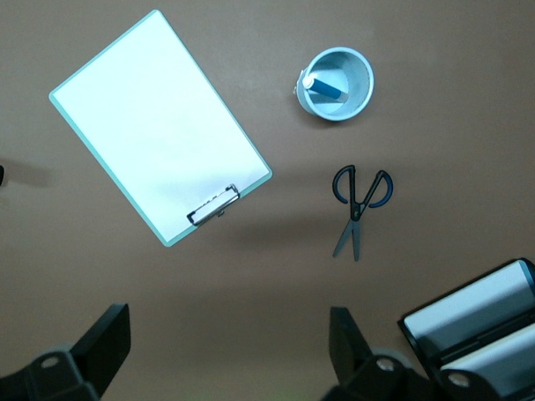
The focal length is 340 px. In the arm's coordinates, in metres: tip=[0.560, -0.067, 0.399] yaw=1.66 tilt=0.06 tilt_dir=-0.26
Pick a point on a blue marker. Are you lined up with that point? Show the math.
Blue marker: at (327, 87)
Spot straight below the gripper: (251, 185)
Gap right in the image ≈ 0.105 m
Gap up in the image ≈ 0.144 m
Image right, in the arm's axes = (cos(yaw), sin(yaw)) = (cos(1.66), sin(1.66)) = (-0.089, 0.996)
Image up, in the arm's axes = (-sin(yaw), cos(yaw)) = (-0.996, -0.089)
Move = gap right × image right + gap up × image up = 0.105 × (-0.089, 0.996) + 0.144 × (-0.996, -0.089) = (-0.153, 0.092) m
New position = tip + move = (0.560, -0.067) + (-0.153, 0.092) = (0.407, 0.025) m
Distance to move = √((-0.153)² + 0.092²) = 0.179 m
Lined up (within 0.02 m)? 0.179 ≥ 0.02, so no
